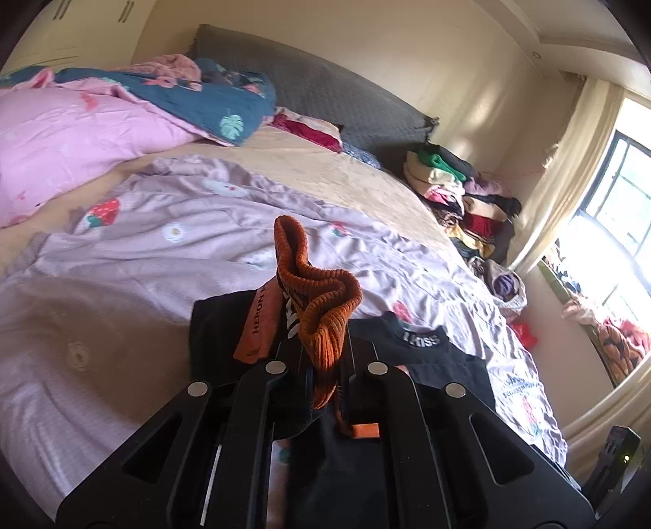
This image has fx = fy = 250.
The image puts the surface at <223, 331> at a depth of 0.173 metres.
Between the surface at <505, 365> and the surface at <144, 400>, the nearer to the camera turns out to be the surface at <144, 400>.
Of the surface at <471, 387> and the surface at <169, 112>, the one farther from the camera is the surface at <169, 112>.
The surface at <295, 407> and the surface at <212, 201> differ in depth, and the closer of them is the surface at <295, 407>.
In the real scene, the surface at <169, 112> and the surface at <212, 201> are separated by 0.377 metres, point to point.
